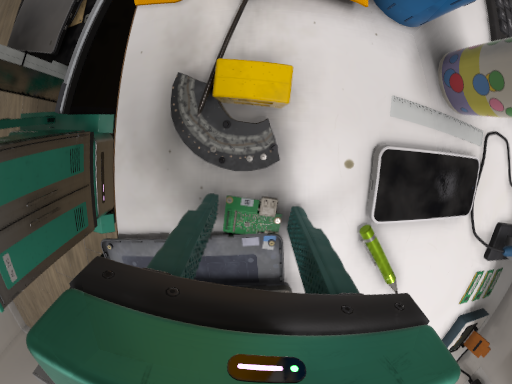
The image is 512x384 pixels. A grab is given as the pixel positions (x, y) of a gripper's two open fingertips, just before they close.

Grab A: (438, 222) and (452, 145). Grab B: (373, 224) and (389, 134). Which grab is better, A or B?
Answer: A

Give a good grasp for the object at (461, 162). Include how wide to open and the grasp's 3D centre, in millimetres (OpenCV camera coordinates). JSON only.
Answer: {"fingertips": [[422, 223], [436, 142]], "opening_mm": 90, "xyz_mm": [186, -8, 199]}

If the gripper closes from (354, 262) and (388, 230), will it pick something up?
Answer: Yes

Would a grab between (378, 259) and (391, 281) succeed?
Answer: No

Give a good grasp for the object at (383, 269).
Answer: [[366, 273], [394, 253]]

